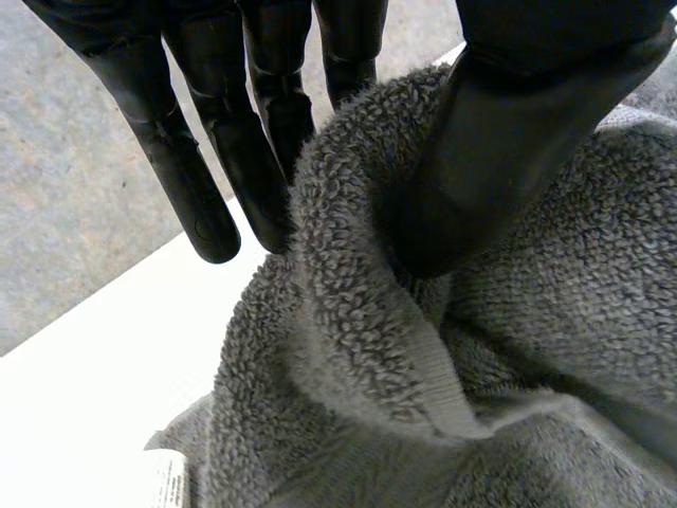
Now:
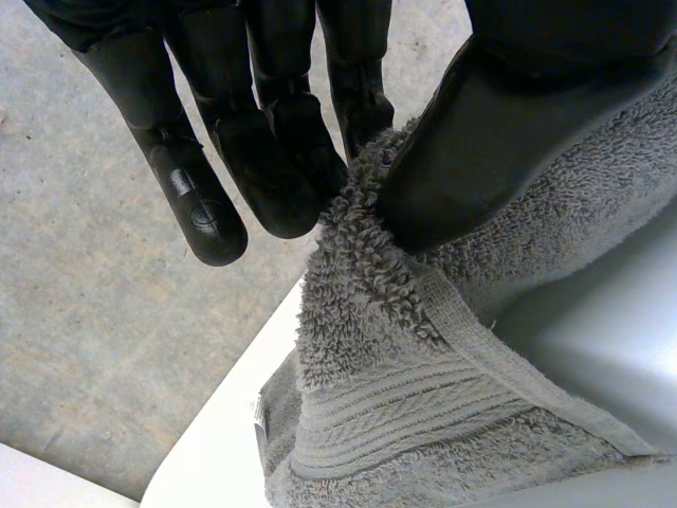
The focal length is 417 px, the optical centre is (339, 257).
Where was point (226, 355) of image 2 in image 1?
[84, 284]
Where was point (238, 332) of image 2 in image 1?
[104, 265]
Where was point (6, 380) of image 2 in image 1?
out of view
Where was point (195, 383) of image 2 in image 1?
[40, 304]
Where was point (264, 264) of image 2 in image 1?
[152, 206]
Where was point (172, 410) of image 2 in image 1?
[6, 324]
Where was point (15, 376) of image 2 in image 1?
out of view
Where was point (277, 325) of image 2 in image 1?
[146, 269]
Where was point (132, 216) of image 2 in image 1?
[16, 112]
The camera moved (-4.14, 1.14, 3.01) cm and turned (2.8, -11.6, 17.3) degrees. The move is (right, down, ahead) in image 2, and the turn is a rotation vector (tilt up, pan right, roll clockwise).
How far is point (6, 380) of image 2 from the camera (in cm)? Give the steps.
In image 1: out of view, so can't triangulate
Depth ≈ 50.9 cm
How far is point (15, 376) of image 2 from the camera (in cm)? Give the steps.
In image 1: out of view, so can't triangulate
Depth ≈ 51.2 cm
